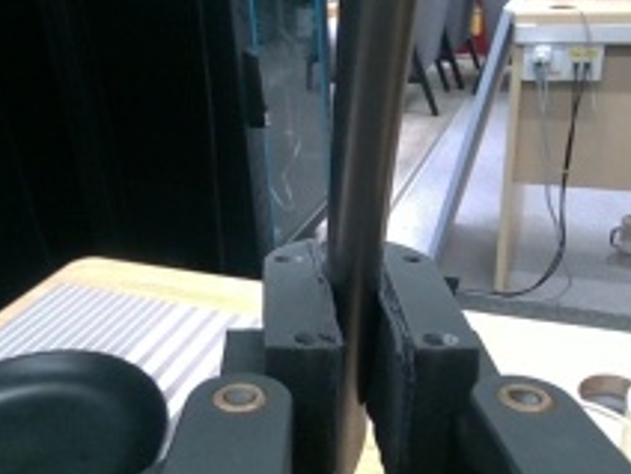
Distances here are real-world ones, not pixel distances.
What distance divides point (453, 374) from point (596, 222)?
2307 millimetres

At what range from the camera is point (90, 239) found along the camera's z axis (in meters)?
1.708

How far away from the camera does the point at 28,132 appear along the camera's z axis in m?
1.491

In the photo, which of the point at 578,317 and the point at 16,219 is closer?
the point at 16,219

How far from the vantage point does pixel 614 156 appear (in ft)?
5.128

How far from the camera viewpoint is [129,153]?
1.613 metres

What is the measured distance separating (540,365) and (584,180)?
4.043ft

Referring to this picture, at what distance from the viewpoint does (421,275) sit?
9.4cm

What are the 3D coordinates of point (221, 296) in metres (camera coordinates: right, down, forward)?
(-0.091, 0.058, 0.622)

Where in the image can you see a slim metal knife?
[373,123]

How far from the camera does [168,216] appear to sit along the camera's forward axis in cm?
166.2

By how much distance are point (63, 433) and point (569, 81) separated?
1401 millimetres

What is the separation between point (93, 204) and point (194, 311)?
1.158 m

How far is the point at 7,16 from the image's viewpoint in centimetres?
139.0

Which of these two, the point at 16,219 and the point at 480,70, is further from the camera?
the point at 480,70

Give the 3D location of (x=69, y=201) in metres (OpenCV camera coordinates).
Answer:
(-0.637, -0.092, 1.651)

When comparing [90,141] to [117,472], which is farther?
[90,141]

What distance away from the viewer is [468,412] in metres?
0.073
